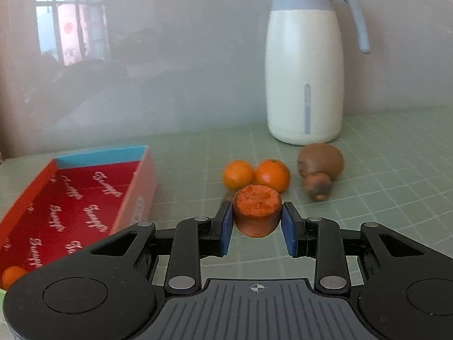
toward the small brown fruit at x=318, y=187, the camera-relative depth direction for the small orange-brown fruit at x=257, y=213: farther
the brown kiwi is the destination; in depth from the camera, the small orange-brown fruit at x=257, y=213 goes farther
